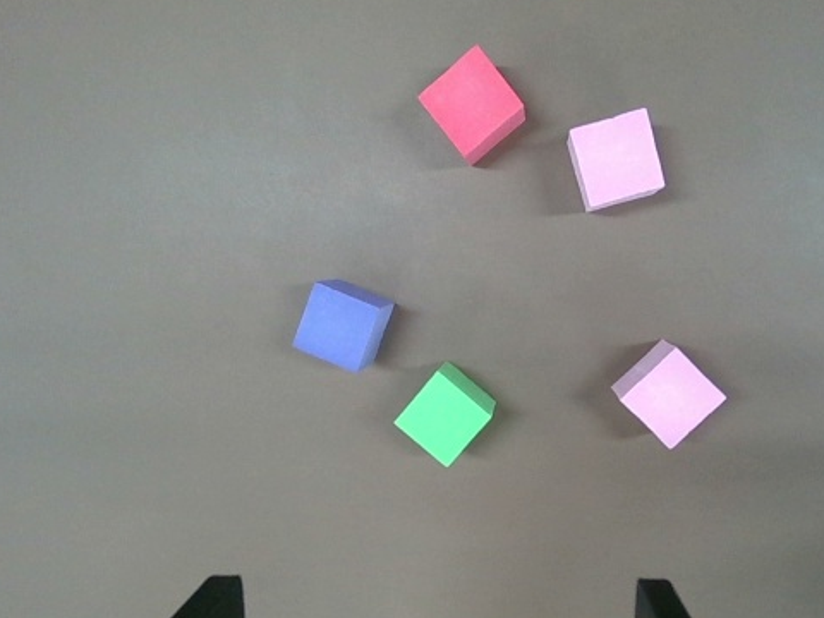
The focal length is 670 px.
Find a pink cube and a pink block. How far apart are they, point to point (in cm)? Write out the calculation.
Pink cube: pixel (665, 388), depth ≈ 54.3 cm
Pink block: pixel (472, 105), depth ≈ 52.0 cm
Offset across the image ≈ 27.2 cm
Depth offset = 54.3 − 52.0 = 2.3 cm
Straight-line distance = √(offset across the image² + depth offset²) = √(27.2² + 2.3²) = 27.3 cm
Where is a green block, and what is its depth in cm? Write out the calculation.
Position in the image: (450, 409)
Opposite edges: (421, 392), (474, 437)
Span in the image = √((474 − 421)² + (437 − 392)²) = 70 px
True span ≈ 5.9 cm
Distance = focal length × true span / span in the image = 670 × 5.9 / 70 = 56.5 cm
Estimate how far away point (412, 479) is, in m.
0.637
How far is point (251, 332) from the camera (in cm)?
62.6
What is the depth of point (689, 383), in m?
0.540
